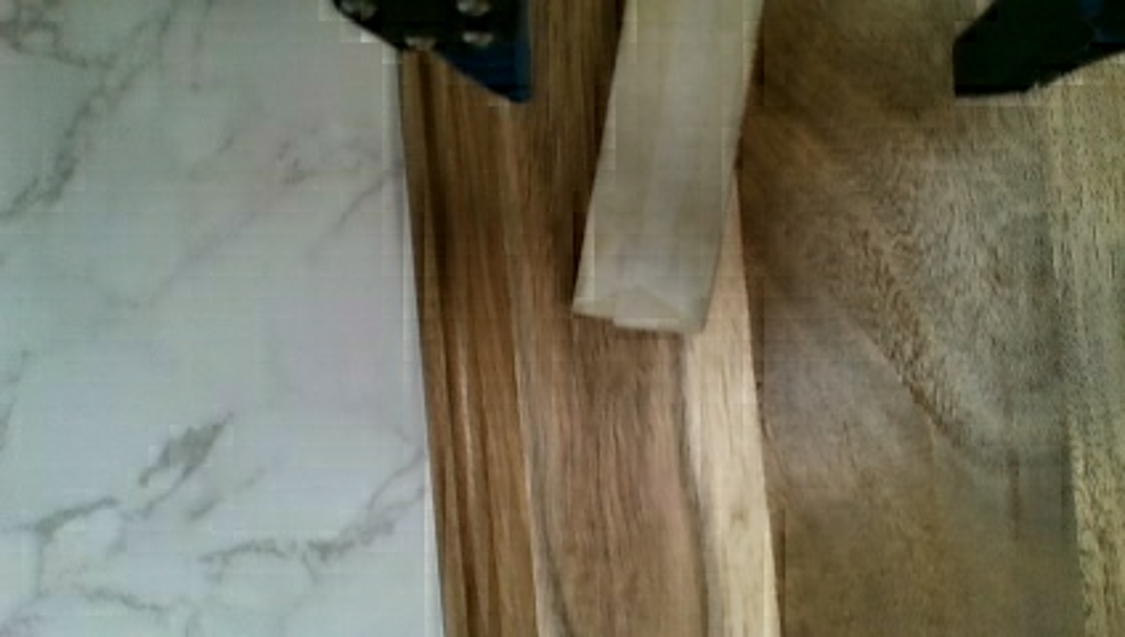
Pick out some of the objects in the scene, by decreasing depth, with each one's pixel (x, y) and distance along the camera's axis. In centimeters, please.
brown wooden cutting board: [900, 412], 20.7 cm
pale wooden block: [651, 248], 20.7 cm

